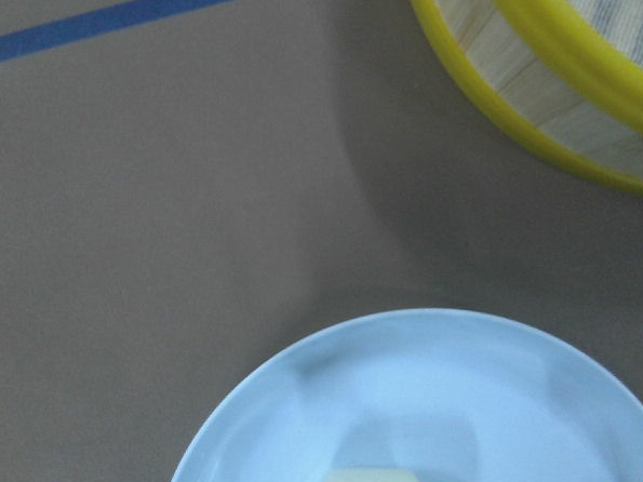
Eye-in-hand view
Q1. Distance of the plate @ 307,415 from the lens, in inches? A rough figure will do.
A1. About 7 in.

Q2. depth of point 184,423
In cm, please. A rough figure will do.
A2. Point 184,423 sits about 19 cm away.

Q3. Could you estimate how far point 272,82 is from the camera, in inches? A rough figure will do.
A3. 7 in, roughly.

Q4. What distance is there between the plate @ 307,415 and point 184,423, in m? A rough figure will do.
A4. ~0.05 m

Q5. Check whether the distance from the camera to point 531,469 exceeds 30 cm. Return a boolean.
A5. False

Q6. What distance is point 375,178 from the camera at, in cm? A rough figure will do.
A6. The depth is 19 cm.

